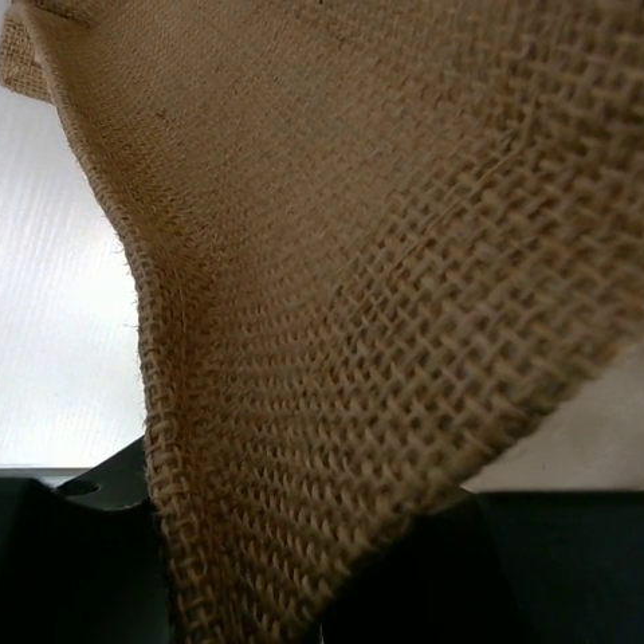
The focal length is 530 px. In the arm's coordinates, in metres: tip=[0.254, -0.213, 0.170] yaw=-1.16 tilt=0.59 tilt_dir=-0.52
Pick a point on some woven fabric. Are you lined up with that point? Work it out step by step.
Woven fabric: pixel (395, 215)
Going straight down, the gripper lands at: (120, 224)
Gap right in the image ≈ -0.004 m
Gap up in the image ≈ 0.067 m
Image right, in the arm's axes = (cos(yaw), sin(yaw)) = (cos(-1.16), sin(-1.16)) = (0.399, -0.917)
Image up, in the arm's axes = (-sin(yaw), cos(yaw)) = (0.917, 0.399)
Move = gap right · image right + gap up · image up = -0.004 · (0.399, -0.917) + 0.067 · (0.917, 0.399) = (0.060, 0.030) m
New position = tip + move = (0.254, -0.213) + (0.060, 0.030) = (0.314, -0.183) m
Distance to move = √(0.060² + 0.030²) = 0.067 m
Lined up (within 0.02 m)? 0.067 ≥ 0.02, so no
